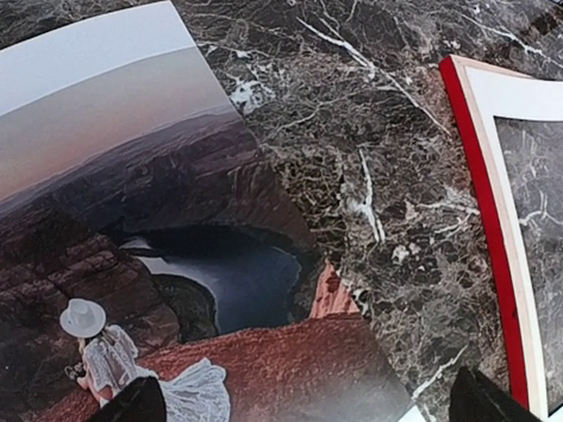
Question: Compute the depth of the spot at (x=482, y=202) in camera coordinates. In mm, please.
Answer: 331 millimetres, roughly.

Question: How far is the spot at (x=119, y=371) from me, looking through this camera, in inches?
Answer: Depth: 7.8 inches.

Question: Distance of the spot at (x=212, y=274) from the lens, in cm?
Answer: Around 23.1 centimetres.

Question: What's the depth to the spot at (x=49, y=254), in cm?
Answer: The camera is 20.0 centimetres from the spot at (x=49, y=254).

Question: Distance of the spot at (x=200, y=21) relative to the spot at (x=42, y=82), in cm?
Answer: Approximately 12.4 centimetres.

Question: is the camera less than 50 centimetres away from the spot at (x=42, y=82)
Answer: Yes.

